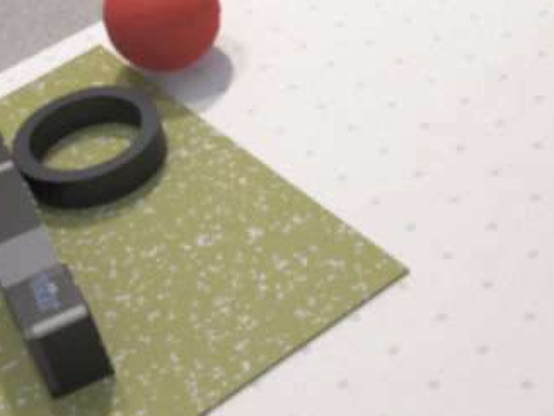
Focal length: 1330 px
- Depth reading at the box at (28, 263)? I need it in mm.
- 739 millimetres
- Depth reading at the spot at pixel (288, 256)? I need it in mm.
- 776 millimetres
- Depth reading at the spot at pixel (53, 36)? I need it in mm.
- 2764 millimetres
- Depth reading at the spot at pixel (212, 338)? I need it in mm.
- 738 millimetres
